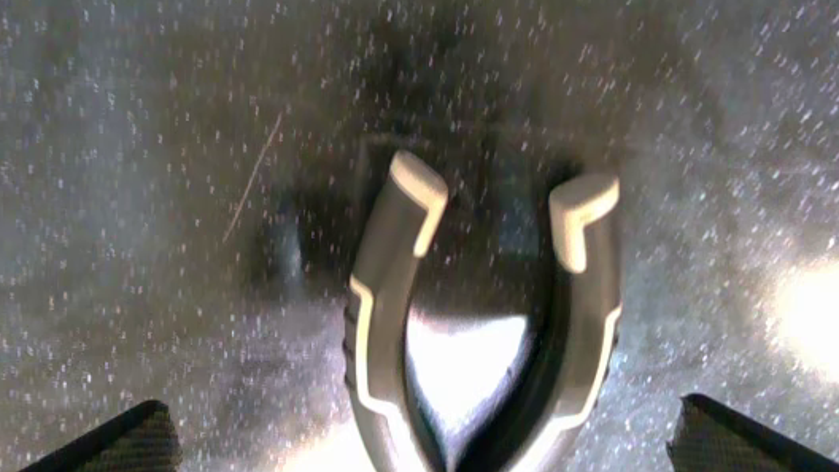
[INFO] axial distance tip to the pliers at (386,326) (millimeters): 13
